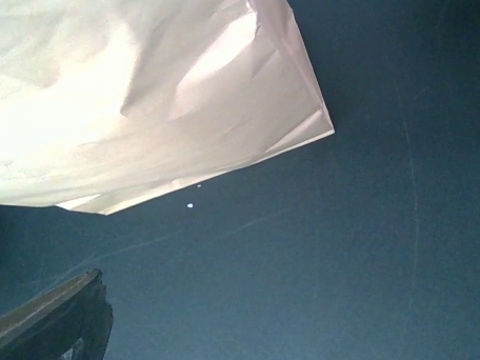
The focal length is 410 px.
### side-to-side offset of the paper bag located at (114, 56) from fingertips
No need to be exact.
Roughly 0.05 metres to the left.

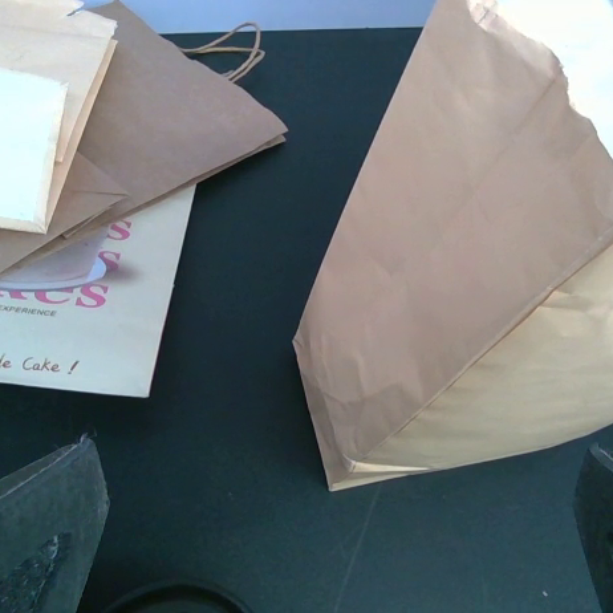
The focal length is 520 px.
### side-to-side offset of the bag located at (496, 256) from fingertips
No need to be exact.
Roughly 0.05 metres to the right.

